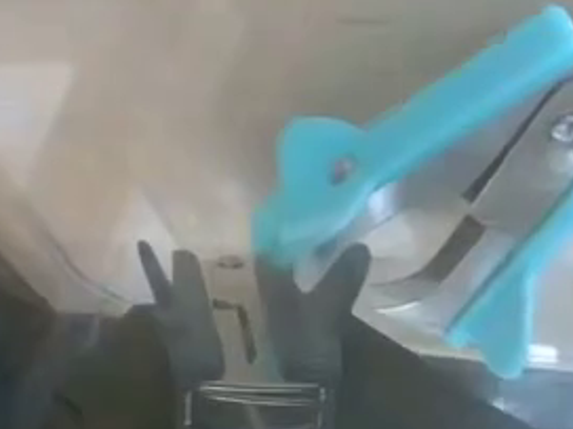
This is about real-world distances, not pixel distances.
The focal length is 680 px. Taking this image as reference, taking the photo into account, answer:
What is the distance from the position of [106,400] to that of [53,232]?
0.401ft

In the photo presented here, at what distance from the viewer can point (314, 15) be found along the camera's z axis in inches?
4.16

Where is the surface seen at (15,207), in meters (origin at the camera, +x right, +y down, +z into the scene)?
(-0.072, -0.002, 0.173)

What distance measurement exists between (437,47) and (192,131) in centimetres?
5.0

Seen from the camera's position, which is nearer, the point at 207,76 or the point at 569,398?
the point at 207,76

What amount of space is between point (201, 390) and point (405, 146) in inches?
1.89

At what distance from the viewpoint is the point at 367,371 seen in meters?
0.082

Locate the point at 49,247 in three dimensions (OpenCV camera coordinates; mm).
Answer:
(-68, 9, 189)

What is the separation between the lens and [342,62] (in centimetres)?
11.2

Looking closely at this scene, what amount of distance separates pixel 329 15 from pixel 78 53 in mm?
47

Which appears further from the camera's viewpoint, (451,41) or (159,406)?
(451,41)

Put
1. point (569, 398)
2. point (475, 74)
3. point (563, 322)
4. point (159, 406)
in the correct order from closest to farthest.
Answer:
point (159, 406), point (475, 74), point (563, 322), point (569, 398)

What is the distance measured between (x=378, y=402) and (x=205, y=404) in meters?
0.023

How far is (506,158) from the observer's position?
0.109 meters

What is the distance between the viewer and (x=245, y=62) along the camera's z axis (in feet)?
0.380

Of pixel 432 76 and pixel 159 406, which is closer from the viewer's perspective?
pixel 159 406

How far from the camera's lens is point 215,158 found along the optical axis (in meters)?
0.140

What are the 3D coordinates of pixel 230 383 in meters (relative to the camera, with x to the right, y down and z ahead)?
(-0.007, 0.022, 0.087)

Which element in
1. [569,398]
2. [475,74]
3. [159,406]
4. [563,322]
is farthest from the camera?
[569,398]

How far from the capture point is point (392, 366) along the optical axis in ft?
0.274

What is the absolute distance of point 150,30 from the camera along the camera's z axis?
0.371ft

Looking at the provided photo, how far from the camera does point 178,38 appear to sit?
4.49 inches
